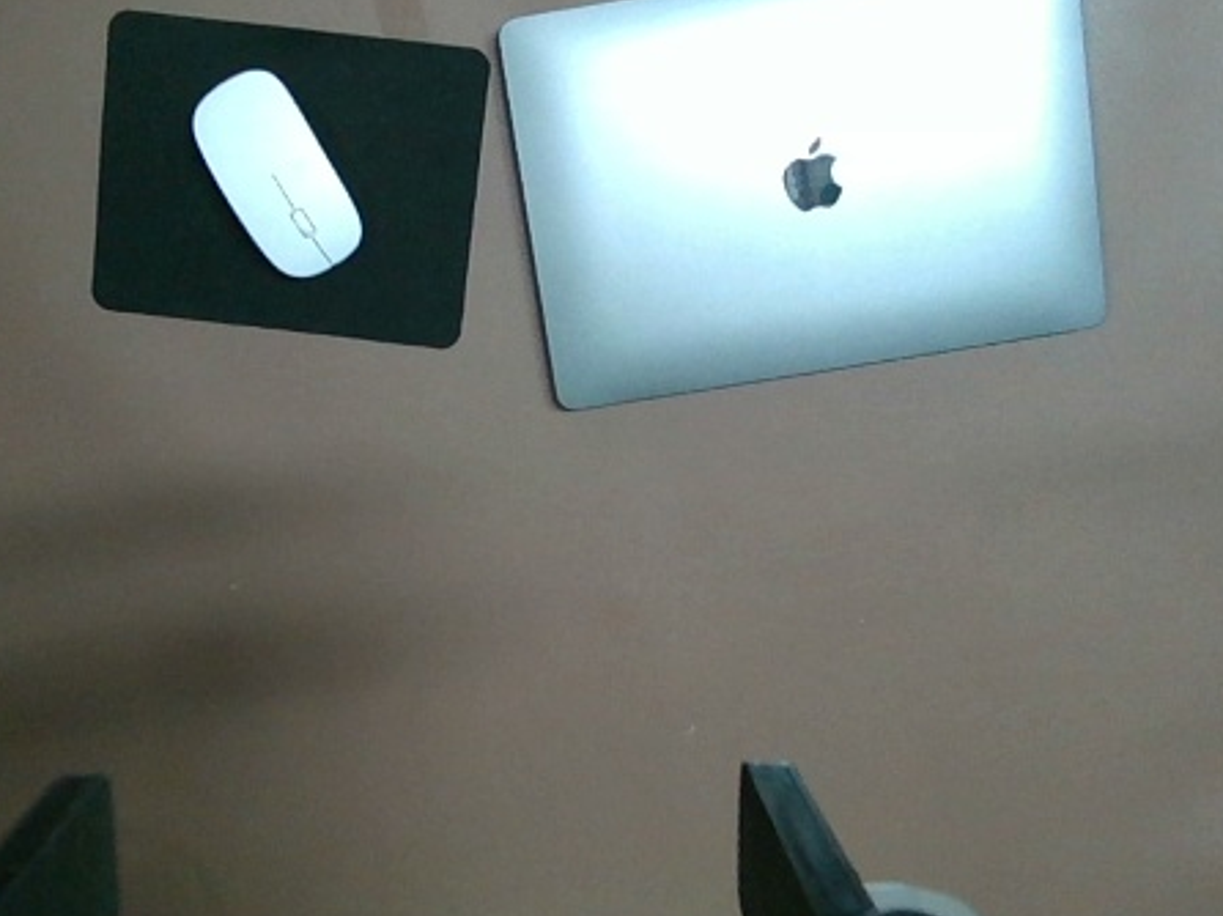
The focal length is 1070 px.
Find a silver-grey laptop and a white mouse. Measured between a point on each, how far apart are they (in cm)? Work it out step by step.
Silver-grey laptop: at (829, 165), depth: about 56.7 cm
White mouse: at (281, 185), depth: about 56.2 cm
Difference in the image plane: about 29.2 cm
Depth difference = 56.7 - 56.2 = 0.5 cm
Straight-line distance = sqrt(difference in the image plane^2 + depth difference^2) = sqrt(29.2^2 + 0.5^2) = 29.2 cm
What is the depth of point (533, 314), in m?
0.587
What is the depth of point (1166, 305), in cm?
57.8
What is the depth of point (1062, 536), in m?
0.599
